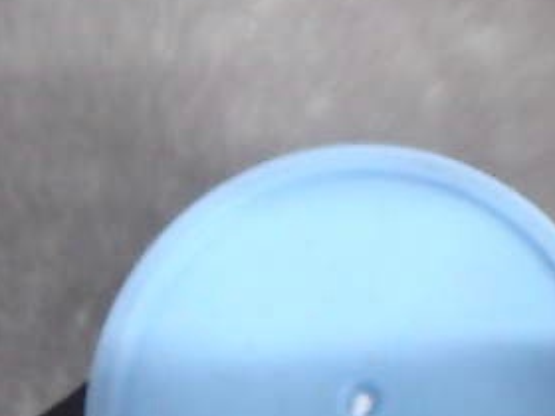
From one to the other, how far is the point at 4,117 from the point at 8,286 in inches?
1.67

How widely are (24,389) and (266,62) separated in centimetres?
10.2

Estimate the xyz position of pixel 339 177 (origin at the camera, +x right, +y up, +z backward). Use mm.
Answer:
(7, 3, -96)

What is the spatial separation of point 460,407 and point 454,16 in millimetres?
185

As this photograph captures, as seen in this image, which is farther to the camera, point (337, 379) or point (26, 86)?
point (26, 86)

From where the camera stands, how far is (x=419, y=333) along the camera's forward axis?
9.2cm

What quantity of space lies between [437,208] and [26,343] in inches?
5.79

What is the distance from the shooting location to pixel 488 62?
0.831 feet

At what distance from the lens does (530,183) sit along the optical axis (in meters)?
0.245

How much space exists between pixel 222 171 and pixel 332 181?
141 millimetres

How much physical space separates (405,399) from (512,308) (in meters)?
0.015

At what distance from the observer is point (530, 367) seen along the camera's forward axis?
91 millimetres

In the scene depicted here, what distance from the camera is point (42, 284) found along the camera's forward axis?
0.727 ft

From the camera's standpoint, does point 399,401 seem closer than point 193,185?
Yes

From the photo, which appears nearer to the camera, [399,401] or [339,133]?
[399,401]

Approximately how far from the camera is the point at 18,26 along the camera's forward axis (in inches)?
9.35

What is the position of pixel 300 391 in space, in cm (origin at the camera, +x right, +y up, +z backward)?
(0.2, -1.8, -9.0)

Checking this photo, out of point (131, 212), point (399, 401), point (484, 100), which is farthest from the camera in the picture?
point (484, 100)

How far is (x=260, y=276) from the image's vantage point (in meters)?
0.093

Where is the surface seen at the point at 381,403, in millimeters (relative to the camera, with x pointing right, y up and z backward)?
(10, -20, -90)

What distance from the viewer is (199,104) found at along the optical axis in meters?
0.239

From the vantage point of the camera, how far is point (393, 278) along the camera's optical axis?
0.305 feet

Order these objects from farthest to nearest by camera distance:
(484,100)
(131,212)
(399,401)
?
(484,100) → (131,212) → (399,401)
